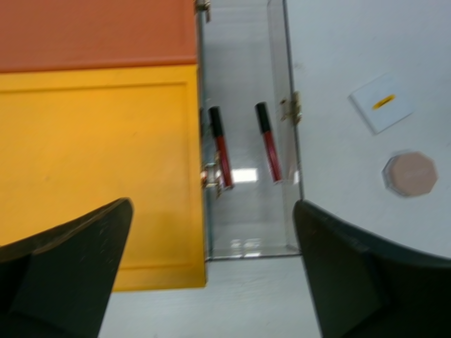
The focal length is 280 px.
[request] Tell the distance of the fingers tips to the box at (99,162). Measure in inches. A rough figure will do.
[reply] Around 4 inches
